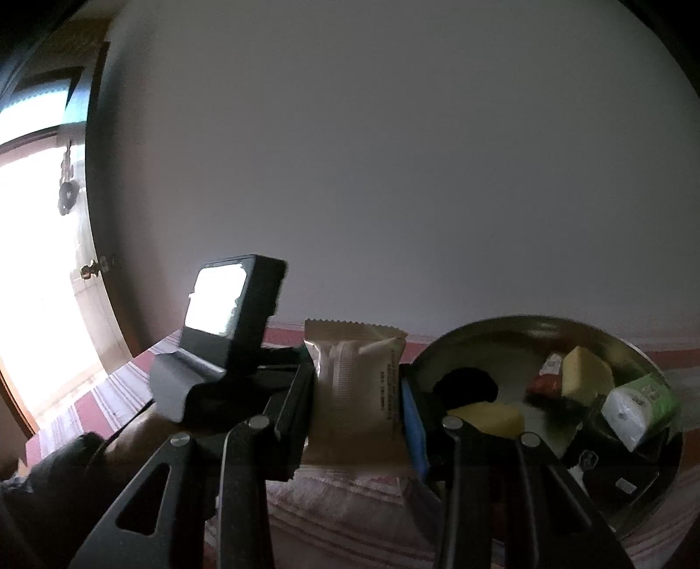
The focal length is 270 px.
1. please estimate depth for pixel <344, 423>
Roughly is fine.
9 centimetres
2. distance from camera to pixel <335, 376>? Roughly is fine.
10 centimetres
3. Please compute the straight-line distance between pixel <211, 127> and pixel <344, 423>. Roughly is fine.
56 centimetres
